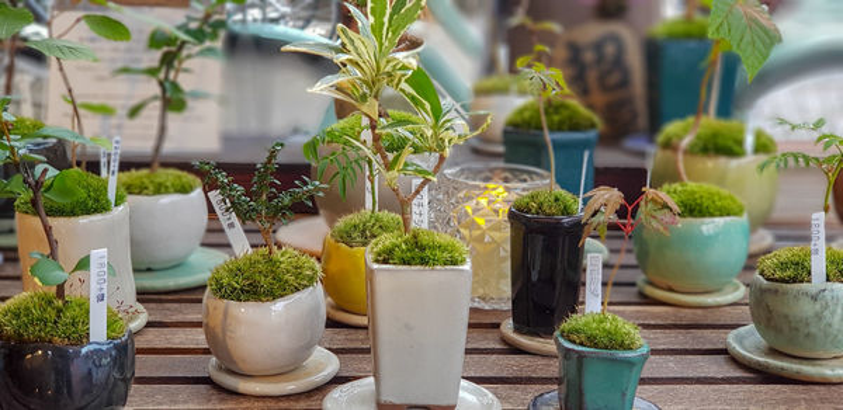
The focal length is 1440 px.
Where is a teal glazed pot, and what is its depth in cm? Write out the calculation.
Location: (693, 253)
Edge pixels: (638, 261), (748, 246)
Apparent span = sqrt((748 - 638)**2 + (261 - 246)**2) = 111 px
Physical span ~ 9.2 cm
Distance = focal length * physical span / apparent span = 1440 * 9.2 / 111 = 119.4 cm
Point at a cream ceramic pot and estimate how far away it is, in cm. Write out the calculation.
Location: (264, 332)
Edge pixels: (205, 337), (323, 325)
Apparent span = sqrt((323 - 205)**2 + (337 - 325)**2) = 119 px
Physical span ~ 8.3 cm
Distance = focal length * physical span / apparent span = 1440 * 8.3 / 119 = 100.4 cm
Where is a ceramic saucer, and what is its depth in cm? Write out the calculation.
Location: (280, 382)
Edge pixels: (215, 382), (339, 368)
Apparent span = sqrt((339 - 215)**2 + (382 - 368)**2) = 125 px
Physical span ~ 8.8 cm
Distance = focal length * physical span / apparent span = 1440 * 8.8 / 125 = 101.4 cm
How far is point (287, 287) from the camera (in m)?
1.01
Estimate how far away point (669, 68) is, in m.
1.66
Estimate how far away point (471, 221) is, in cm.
117.7
